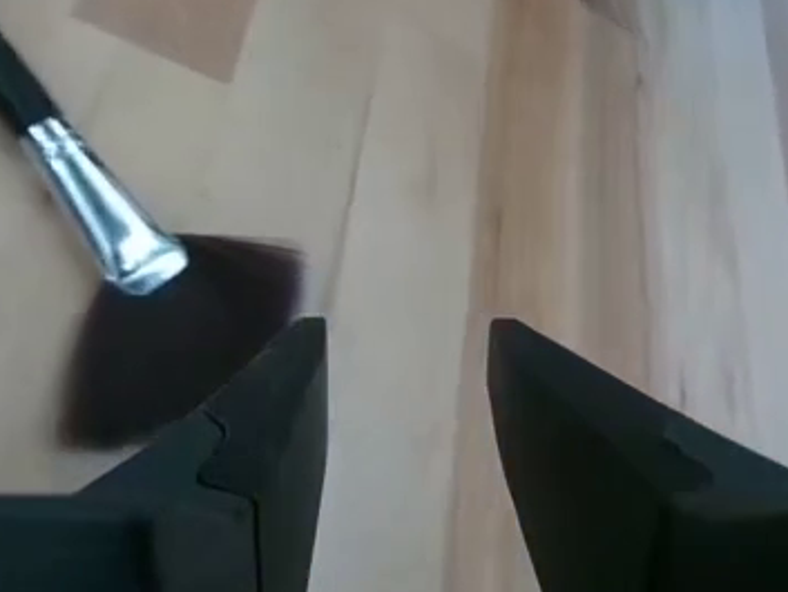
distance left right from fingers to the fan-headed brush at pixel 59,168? left by 74 millimeters
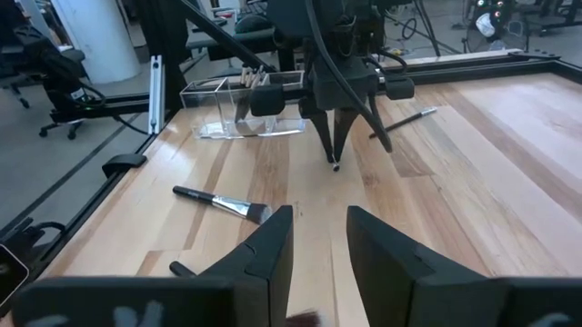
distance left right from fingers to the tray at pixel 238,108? left by 90 millimeters
